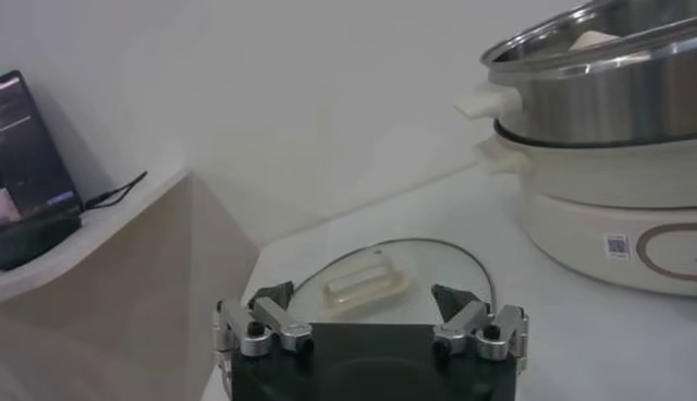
Let me know the depth of point (307, 17).
a. 109.0 cm
b. 57.6 cm
c. 16.1 cm
d. 30.4 cm
b
What's the camera depth reading for point (32, 316)?
a. 193.1 cm
b. 123.4 cm
c. 50.4 cm
d. 78.9 cm
d
Depth reading at point (217, 134)?
a. 40.8 cm
b. 64.9 cm
b
From the camera's viewpoint, is point (612, 68) closer in than point (46, 163)?
a. No
b. Yes
b
